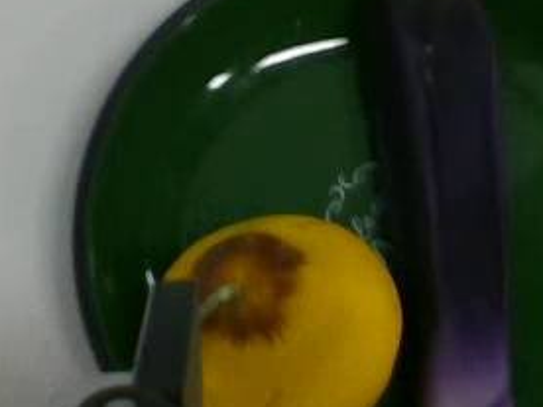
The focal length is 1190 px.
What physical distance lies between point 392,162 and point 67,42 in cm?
12.6

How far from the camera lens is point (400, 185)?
1.254ft

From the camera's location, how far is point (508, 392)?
357 millimetres

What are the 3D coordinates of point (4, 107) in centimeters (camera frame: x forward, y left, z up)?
(41.5, 9.3, 3.4)

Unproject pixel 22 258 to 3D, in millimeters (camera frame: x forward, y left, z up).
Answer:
(396, 83, -18)

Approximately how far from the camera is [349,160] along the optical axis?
16.05 inches

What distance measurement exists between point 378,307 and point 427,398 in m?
0.03

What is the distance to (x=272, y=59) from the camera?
16.35 inches

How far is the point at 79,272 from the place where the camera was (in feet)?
1.25

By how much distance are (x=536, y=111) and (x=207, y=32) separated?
0.12m

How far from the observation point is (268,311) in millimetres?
326

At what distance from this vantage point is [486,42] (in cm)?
38.9

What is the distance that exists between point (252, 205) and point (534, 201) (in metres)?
0.10

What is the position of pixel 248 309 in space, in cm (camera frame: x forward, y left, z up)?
(32.5, 0.6, -2.9)

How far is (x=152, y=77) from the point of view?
395 mm

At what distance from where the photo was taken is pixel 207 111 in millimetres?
408

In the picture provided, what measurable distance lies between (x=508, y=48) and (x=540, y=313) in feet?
0.32

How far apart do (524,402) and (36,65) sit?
20.2cm
